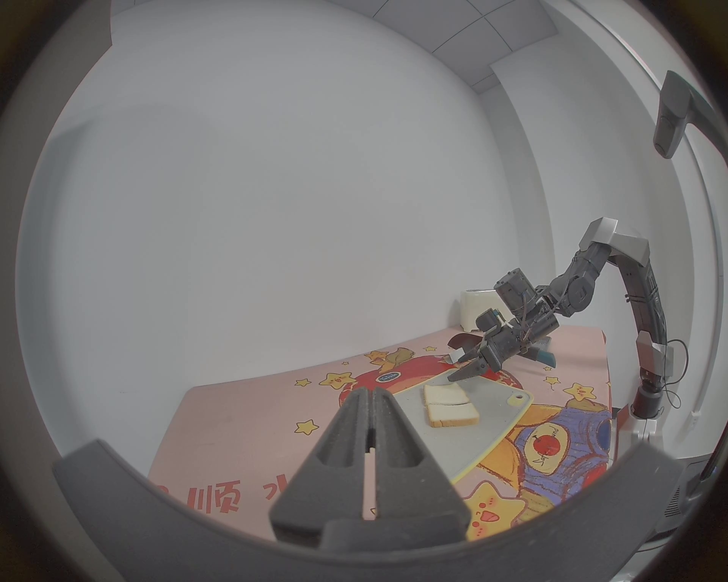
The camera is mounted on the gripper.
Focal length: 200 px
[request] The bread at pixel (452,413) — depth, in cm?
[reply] ~25.4 cm
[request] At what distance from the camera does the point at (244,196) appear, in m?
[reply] ~0.423 m
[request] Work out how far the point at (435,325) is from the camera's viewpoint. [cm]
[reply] ~77.0 cm
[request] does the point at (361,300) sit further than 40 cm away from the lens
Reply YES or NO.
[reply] YES
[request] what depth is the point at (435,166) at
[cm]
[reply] ~80.0 cm
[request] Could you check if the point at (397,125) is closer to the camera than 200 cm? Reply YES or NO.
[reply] YES
